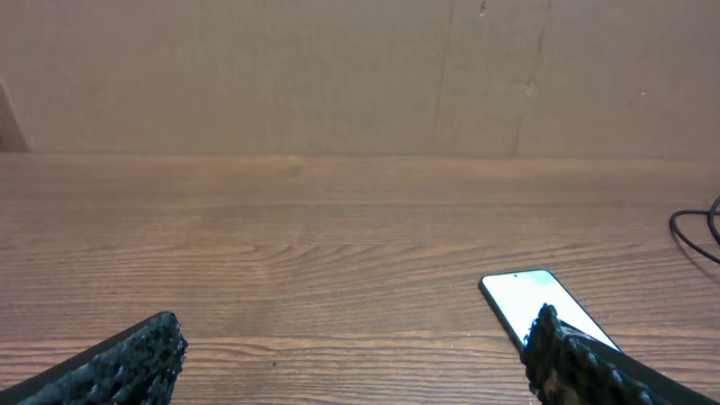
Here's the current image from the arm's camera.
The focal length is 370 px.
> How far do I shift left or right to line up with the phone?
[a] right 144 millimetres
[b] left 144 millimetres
[a] right 144 millimetres
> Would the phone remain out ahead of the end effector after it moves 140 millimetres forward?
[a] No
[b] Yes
[b] Yes
